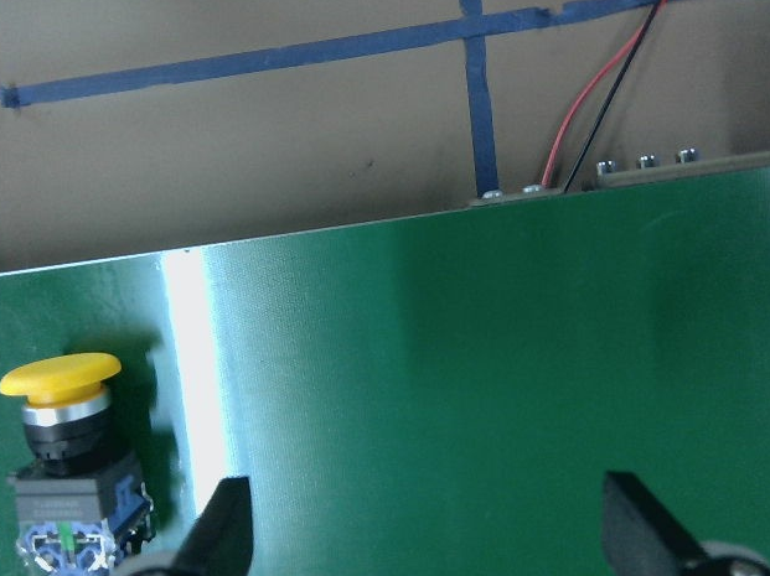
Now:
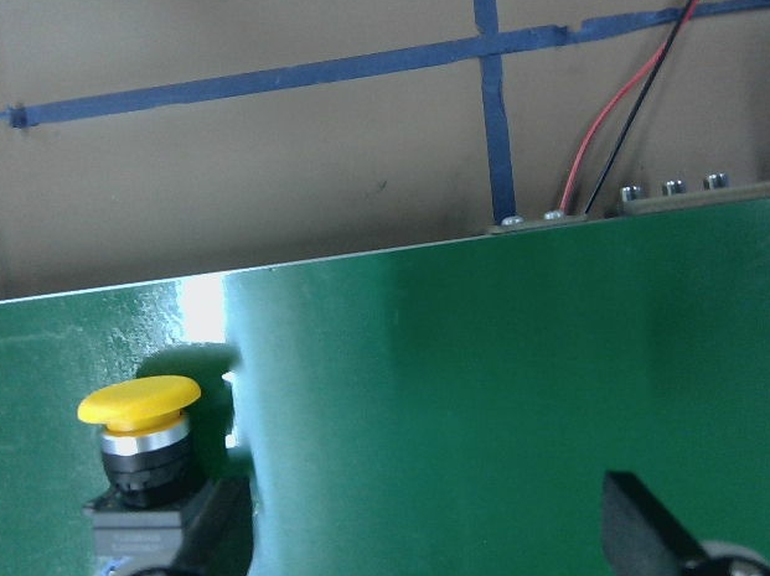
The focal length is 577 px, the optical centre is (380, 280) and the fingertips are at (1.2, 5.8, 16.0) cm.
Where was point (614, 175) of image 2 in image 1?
[593, 153]
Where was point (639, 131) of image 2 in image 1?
[617, 111]
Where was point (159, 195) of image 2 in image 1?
[150, 173]
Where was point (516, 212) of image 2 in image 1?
[499, 187]
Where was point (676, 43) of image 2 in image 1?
[654, 26]
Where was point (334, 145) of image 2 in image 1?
[321, 125]
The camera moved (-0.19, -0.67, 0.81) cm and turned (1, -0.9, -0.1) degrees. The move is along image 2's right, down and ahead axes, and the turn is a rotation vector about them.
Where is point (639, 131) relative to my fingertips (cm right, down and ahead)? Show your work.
Match in image 1: (617, 111)
Lens distortion: small
Without the rotation = (617, 111) rotated by (-1, 0.9, 0.1) degrees = (627, 121)
Parallax in x = 627 - 639 = -12 px
Pixels from centre = 627 - 380 = 247 px
Depth = (focal length * move right - pixels from centre * move ahead) / parallax = (577 * (-0.19) - 247 * 0.81) / (-12) = (-109.63 - 200.07) / (-12) = -309.7 / (-12) = 25.8 cm
Right of the camera = (x - centre x) * depth / focal length = (639 - 380) * 25.8 / 577 = 11.6 cm
Down from the camera = (y - centre y) * depth / focal length = (131 - 280) * 25.8 / 577 = -6.7 cm
From the fingertips = (right, down, depth) - fingertips = (11.6, -6.7, 25.8) - (1.2, 5.8, 16.0) = (10.4, -12.5, 9.8) cm
Would the fingertips close on that exact spot? no
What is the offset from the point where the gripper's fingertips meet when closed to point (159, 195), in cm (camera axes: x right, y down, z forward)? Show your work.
Match in image 1: (150, 173)
Lens distortion: small
Without the rotation = (150, 173) rotated by (-1, 0.9, 0.1) degrees = (161, 184)
Parallax in y = 184 - 195 = -11 px
Pixels from centre = 184 - 280 = -96 px
Depth = (focal length * move down - pixels from centre * move ahead) / parallax = (577 * (-0.67) - (-96) * 0.81) / (-11) = (-386.59 - (-77.76)) / (-11) = -308.83 / (-11) = 28.1 cm
Right of the camera = (x - centre x) * depth / focal length = (159 - 380) * 28.1 / 577 = -10.8 cm
Down from the camera = (y - centre y) * depth / focal length = (195 - 280) * 28.1 / 577 = -4.1 cm
From the fingertips = (right, down, depth) - fingertips = (-10.8, -4.1, 28.1) - (1.2, 5.8, 16.0) = (-12.0, -9.9, 12.1) cm
Would the fingertips close on that exact spot? no
